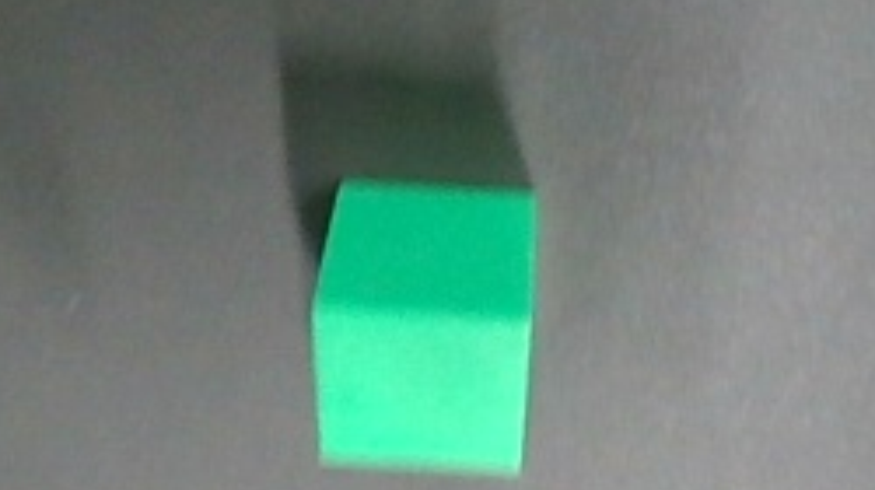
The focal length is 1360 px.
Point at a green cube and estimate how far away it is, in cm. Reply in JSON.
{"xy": [425, 309], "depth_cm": 21.8}
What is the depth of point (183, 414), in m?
0.277
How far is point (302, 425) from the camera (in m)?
0.278
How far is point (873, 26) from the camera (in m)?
0.214
